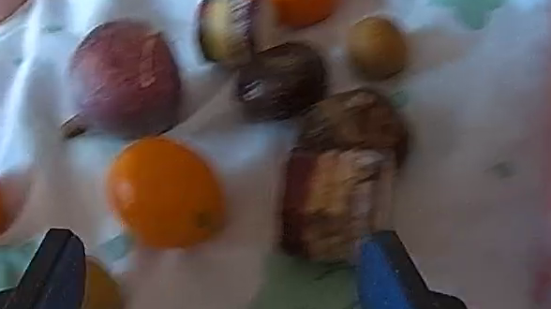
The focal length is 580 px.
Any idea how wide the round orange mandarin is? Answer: approximately 40 mm
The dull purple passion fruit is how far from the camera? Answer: approximately 214 mm
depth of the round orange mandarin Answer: approximately 179 mm
